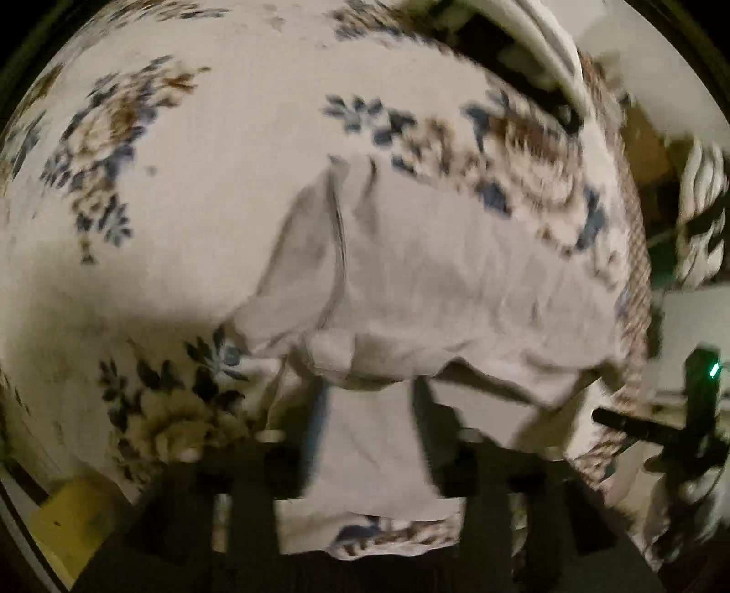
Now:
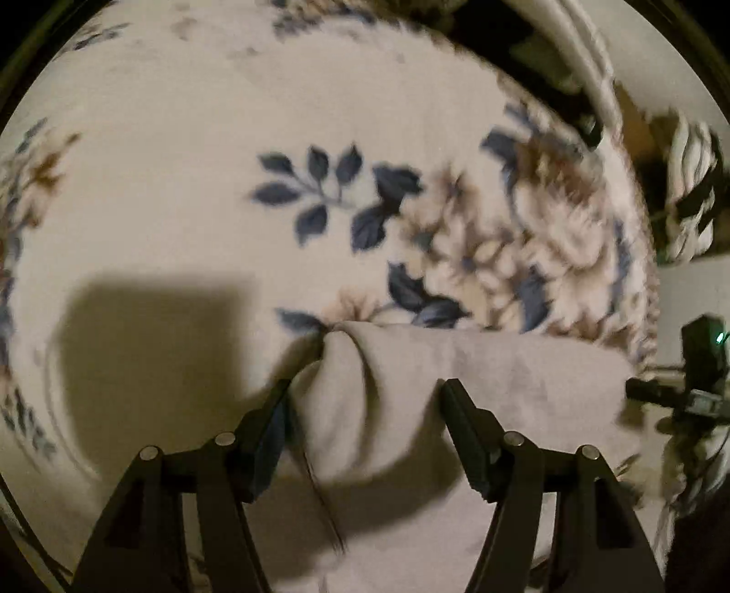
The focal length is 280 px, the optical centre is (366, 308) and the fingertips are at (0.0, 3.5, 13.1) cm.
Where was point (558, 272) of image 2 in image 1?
[517, 192]
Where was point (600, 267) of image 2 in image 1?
[567, 210]
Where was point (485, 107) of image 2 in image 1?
[467, 89]
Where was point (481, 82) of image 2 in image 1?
[469, 75]
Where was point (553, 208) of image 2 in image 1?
[515, 153]
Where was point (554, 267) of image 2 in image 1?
[514, 188]
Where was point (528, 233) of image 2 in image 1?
[490, 163]
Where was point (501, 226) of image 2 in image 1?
[470, 154]
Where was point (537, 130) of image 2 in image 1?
[513, 110]
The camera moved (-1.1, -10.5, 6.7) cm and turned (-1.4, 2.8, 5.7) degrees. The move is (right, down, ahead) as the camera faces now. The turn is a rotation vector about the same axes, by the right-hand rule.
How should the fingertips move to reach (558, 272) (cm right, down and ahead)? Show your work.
Match in image 1: (517, 192)
Lens distortion: too large to triangulate
Depth by eye: about 16.4 cm
Right of the camera: about 13.6 cm
Down from the camera: about -2.6 cm
From the fingertips = (right, down, depth) - fingertips = (13.6, -2.6, 16.4) - (0.0, 3.5, 13.1) = (13.6, -6.1, 3.3) cm
Between the fingers? no
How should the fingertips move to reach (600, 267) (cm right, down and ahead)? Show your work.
Match in image 1: (567, 210)
Lens distortion: too large to triangulate
Depth by eye: about 18.5 cm
Right of the camera: about 21.2 cm
Down from the camera: about -3.7 cm
From the fingertips = (right, down, depth) - fingertips = (21.2, -3.7, 18.5) - (0.0, 3.5, 13.1) = (21.2, -7.2, 5.4) cm
Between the fingers? no
